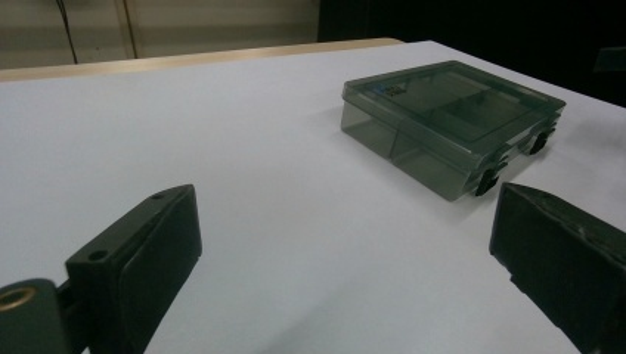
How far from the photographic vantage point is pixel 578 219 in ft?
0.240

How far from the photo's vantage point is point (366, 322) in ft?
0.525

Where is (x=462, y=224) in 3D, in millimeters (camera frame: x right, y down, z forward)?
(106, 34, 227)

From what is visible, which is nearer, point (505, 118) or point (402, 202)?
point (402, 202)

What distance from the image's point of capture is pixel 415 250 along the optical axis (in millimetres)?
202

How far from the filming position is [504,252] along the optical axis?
8.8 centimetres

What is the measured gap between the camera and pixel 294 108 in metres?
0.339

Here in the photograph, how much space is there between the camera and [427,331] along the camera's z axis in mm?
160

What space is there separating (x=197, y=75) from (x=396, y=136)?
0.811ft

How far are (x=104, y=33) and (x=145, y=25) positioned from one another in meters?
0.158

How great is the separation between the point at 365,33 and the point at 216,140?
3.375ft

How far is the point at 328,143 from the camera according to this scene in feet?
0.953

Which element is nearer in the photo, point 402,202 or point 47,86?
point 402,202

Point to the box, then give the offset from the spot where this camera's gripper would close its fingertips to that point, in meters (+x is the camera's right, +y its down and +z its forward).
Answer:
[452,123], offset (0.103, -0.051, 0.144)

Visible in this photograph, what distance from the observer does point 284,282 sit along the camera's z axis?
0.172 metres

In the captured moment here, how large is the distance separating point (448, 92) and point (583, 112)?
0.848ft

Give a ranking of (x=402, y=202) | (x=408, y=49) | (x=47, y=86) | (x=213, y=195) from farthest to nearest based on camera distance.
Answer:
(x=408, y=49) > (x=47, y=86) > (x=402, y=202) > (x=213, y=195)

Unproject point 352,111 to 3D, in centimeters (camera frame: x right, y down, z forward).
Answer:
(3.5, -6.0, 29.0)
